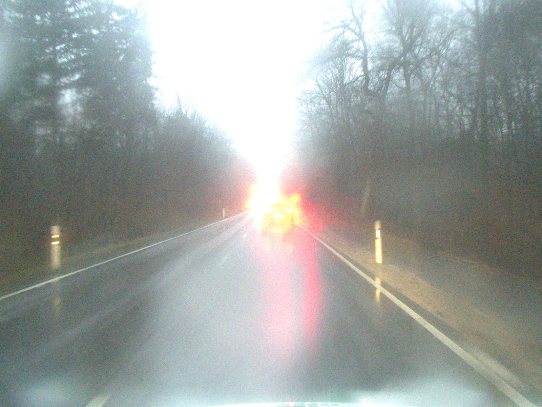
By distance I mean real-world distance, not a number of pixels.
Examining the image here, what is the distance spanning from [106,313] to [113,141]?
32264 mm

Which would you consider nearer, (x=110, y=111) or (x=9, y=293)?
(x=9, y=293)

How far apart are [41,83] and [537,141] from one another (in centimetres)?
2074

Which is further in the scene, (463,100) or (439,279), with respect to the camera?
(463,100)

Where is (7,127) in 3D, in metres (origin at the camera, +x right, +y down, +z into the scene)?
(-14.12, -3.87, 29.83)

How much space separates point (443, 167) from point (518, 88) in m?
13.9

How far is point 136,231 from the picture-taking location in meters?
44.8

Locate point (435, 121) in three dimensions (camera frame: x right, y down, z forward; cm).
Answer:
(936, -442, 3075)

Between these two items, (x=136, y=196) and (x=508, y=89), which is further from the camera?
(x=136, y=196)

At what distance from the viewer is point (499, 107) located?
23.1m

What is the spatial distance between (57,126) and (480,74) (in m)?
25.4

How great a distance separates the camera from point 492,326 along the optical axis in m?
7.22

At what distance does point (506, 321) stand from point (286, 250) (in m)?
20.1

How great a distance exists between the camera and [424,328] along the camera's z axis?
23.3 ft

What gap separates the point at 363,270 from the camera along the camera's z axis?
12.8 metres

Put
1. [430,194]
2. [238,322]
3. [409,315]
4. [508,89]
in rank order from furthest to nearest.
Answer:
[430,194], [508,89], [409,315], [238,322]

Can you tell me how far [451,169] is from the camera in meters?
32.5

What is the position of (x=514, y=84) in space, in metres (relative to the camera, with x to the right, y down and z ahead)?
(8.58, -4.02, 19.01)

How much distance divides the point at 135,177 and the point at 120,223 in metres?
4.58

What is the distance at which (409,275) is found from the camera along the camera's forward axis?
1217 centimetres

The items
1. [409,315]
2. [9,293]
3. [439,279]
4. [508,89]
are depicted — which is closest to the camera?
[409,315]

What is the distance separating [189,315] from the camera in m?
7.69

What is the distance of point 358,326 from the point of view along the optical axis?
22.4ft
